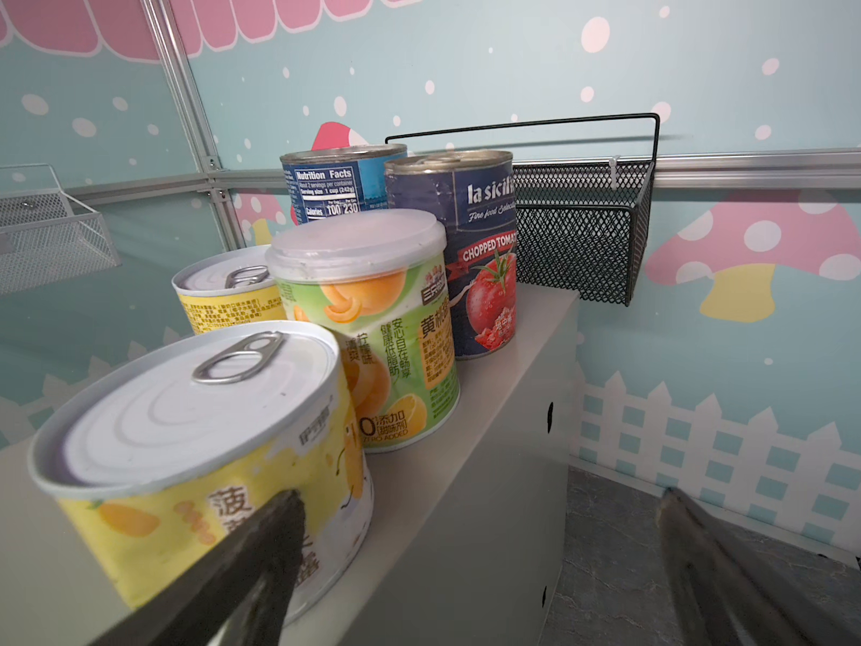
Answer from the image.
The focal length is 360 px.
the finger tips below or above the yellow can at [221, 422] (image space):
below
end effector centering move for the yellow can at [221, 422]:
7 cm left, 2 cm up
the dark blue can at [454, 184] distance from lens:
18 cm
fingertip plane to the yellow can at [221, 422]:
1 cm
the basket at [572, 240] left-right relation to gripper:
right
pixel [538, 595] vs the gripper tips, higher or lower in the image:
lower
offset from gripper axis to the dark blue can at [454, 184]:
1 cm left, 6 cm up
